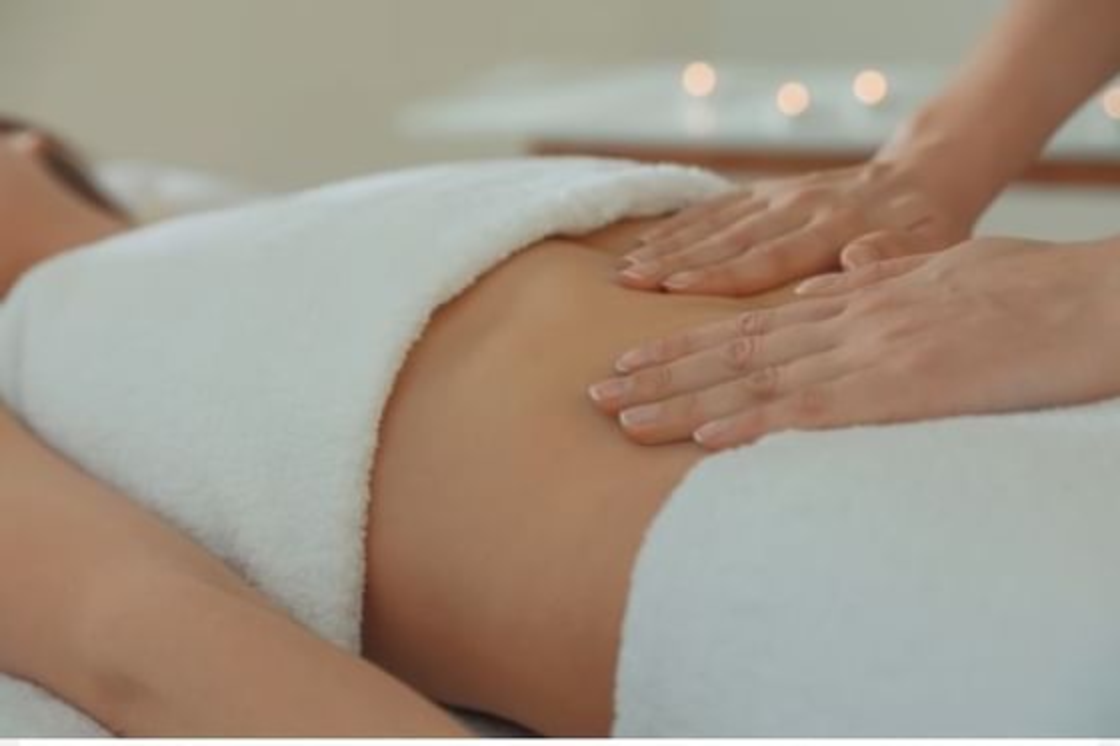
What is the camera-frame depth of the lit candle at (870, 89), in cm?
308.8
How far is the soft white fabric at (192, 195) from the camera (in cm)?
235.7
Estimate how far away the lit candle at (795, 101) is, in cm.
306.6
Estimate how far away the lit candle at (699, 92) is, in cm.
321.9
